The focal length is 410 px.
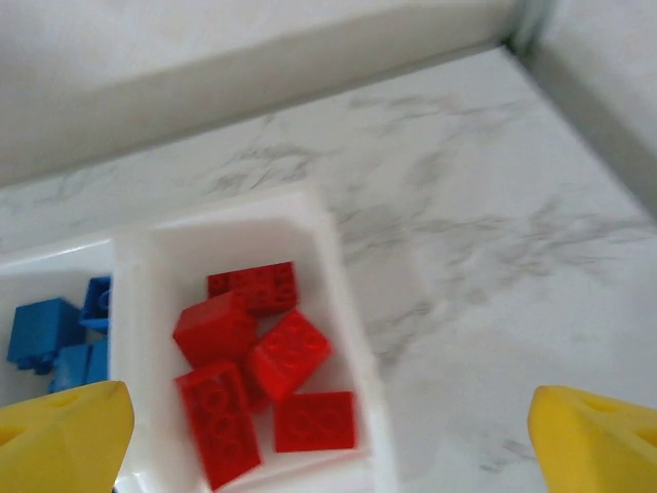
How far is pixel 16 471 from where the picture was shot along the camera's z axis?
0.062 meters

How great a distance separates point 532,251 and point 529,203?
45 mm

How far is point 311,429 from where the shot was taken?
0.230 meters

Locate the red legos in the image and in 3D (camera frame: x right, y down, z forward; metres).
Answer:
(257, 348), at (-0.042, 0.058, 0.237)

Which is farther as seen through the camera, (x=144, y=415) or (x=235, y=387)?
(x=235, y=387)

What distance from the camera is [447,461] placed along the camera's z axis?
0.802ft

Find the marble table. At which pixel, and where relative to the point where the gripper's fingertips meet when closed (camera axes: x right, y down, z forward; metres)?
(492,256), offset (0.125, -0.031, 0.215)

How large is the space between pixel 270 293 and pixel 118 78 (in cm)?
23.9

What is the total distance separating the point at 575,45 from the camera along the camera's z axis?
0.394 m

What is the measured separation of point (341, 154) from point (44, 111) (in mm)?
262

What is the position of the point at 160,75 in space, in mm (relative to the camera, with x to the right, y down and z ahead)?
(-150, -156, 358)

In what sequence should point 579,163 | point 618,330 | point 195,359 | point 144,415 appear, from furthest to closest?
point 579,163, point 618,330, point 195,359, point 144,415

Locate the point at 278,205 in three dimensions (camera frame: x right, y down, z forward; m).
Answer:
(-0.031, -0.028, 0.256)

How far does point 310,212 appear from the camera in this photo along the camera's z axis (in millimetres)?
250

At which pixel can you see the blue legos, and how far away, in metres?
(46,334), 0.265 metres

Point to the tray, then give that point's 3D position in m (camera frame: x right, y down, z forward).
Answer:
(344, 298), at (0.009, 0.026, 0.218)

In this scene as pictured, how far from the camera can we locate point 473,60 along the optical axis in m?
0.416

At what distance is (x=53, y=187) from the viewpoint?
375mm

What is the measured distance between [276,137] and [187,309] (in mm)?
197

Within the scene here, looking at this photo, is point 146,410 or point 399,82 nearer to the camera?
point 146,410

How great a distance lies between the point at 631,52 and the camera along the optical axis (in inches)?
13.46
